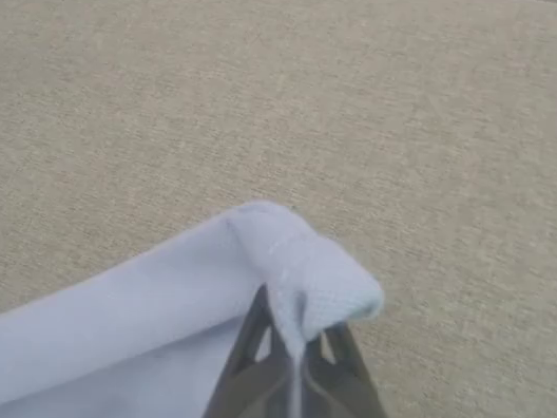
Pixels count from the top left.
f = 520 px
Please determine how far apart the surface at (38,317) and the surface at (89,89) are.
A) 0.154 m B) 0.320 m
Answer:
A
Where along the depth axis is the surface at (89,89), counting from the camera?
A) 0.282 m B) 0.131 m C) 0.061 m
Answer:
A
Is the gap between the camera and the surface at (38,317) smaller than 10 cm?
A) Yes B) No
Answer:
B
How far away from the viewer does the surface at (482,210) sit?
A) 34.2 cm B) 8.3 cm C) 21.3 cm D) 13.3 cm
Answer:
C
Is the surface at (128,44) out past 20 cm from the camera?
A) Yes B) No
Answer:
A
